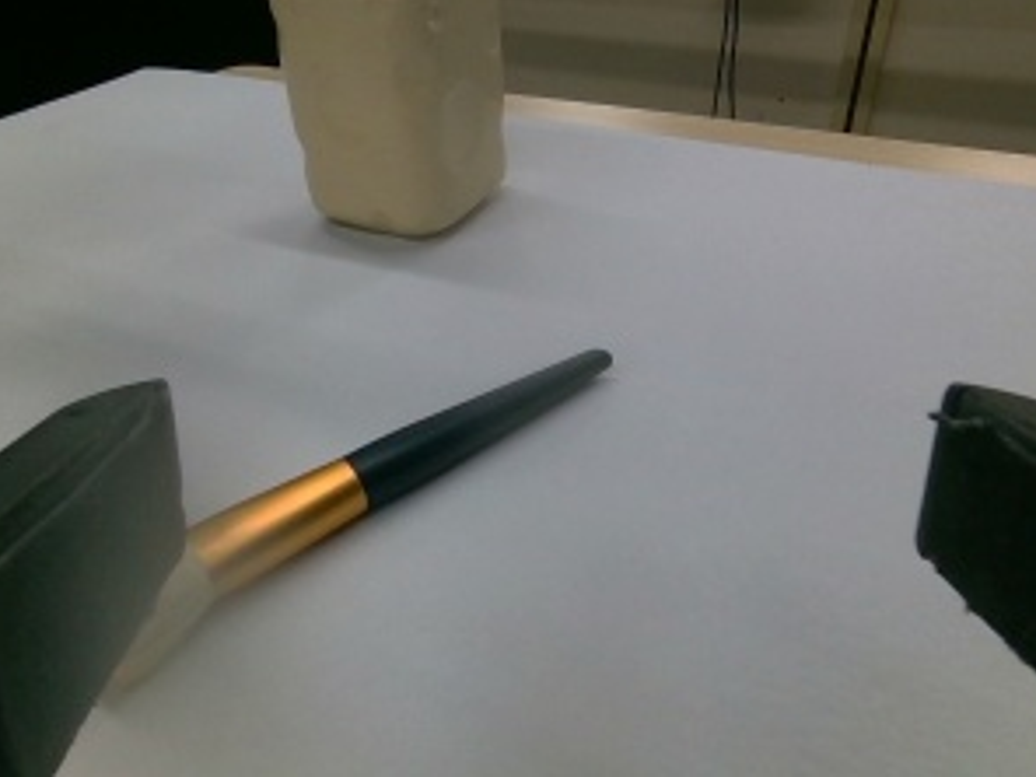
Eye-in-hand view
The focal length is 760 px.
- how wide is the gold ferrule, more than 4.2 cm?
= nope
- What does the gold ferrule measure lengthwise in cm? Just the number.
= 4
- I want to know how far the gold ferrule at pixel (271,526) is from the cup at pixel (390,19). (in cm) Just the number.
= 20
